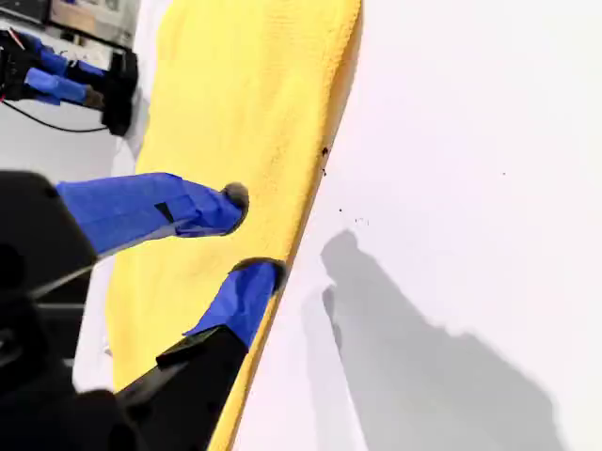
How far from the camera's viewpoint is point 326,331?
15.7 cm

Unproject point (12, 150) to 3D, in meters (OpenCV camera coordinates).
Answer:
(-0.615, -0.156, 0.900)

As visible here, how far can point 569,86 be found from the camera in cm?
9.6

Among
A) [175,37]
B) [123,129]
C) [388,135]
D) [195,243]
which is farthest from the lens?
[123,129]

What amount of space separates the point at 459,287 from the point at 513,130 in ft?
0.138

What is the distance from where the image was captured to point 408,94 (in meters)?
0.137

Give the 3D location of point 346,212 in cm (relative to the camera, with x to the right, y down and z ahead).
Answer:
(1.6, -0.4, 15.6)

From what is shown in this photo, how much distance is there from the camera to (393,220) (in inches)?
5.37

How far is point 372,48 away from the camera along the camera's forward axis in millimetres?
154

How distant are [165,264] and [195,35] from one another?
18.0cm

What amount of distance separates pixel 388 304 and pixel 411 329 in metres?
0.011

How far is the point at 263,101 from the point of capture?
0.716 feet

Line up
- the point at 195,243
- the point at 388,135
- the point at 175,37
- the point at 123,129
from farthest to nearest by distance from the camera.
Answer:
1. the point at 123,129
2. the point at 175,37
3. the point at 195,243
4. the point at 388,135

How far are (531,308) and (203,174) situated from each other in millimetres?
224

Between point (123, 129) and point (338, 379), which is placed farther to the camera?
point (123, 129)

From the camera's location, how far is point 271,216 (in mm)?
196

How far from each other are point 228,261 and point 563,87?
0.174 m

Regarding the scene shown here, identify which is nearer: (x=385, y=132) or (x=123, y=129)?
(x=385, y=132)

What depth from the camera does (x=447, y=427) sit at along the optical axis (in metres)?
0.111

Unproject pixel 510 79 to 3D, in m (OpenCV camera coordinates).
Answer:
(0.052, -0.037, 0.108)

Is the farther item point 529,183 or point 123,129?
point 123,129

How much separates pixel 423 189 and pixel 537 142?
1.34 inches

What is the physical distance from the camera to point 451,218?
11.8 cm
